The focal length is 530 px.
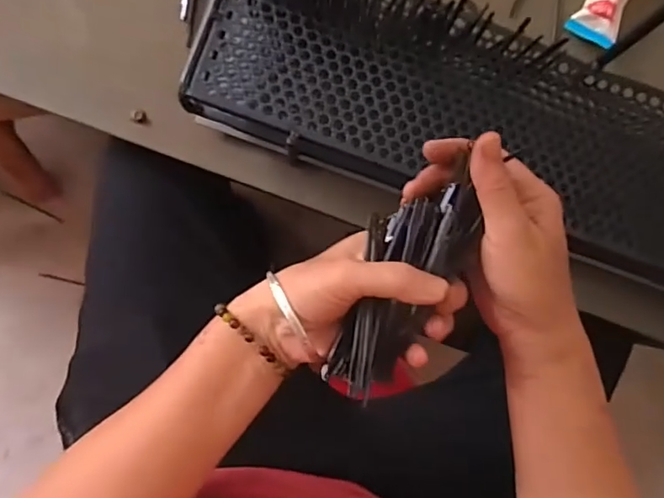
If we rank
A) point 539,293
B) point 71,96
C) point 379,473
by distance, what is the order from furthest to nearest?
1. point 379,473
2. point 71,96
3. point 539,293

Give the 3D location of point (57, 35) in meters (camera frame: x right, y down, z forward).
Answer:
(-0.242, -0.190, 0.486)

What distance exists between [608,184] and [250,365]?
320 millimetres

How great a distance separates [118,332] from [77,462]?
0.607 feet

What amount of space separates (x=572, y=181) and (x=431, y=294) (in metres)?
0.216

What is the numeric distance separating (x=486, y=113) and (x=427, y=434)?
1.096ft

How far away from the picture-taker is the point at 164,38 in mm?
496

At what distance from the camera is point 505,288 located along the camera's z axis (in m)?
0.302

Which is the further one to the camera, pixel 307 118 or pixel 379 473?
pixel 379 473

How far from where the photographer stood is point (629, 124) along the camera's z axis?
43.3 centimetres

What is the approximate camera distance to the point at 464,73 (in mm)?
420

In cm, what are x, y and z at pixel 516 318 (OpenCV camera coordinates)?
(11.0, 4.1, 31.2)

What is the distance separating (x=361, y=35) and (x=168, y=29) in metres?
0.191

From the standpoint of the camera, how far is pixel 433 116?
41.6cm

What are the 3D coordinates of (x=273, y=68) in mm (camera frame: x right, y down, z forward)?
(-44, -140, 415)

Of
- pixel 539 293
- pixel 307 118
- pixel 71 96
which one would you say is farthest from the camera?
pixel 71 96

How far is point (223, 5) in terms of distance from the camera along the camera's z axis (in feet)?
1.367

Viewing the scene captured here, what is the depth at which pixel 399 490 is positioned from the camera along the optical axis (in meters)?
0.555

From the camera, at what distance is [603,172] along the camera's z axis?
42.8cm

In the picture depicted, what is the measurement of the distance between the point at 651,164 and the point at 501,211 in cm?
22.8

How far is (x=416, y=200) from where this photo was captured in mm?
308

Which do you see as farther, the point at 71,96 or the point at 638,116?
the point at 71,96

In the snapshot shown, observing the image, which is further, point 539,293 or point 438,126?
point 438,126
